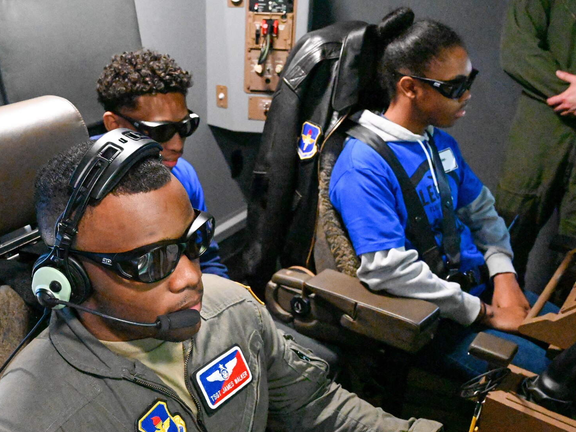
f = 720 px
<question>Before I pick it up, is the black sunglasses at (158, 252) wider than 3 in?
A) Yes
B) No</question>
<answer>A</answer>
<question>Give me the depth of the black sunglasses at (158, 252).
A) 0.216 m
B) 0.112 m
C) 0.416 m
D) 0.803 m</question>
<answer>D</answer>
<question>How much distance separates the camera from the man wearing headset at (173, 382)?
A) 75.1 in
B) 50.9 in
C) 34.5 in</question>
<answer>C</answer>
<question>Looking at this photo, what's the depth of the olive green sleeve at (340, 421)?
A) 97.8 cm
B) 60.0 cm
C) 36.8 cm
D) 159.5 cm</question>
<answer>A</answer>
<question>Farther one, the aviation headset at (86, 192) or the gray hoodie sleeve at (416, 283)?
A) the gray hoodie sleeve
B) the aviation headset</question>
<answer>A</answer>
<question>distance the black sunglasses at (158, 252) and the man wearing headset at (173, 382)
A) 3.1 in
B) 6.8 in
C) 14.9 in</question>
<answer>B</answer>
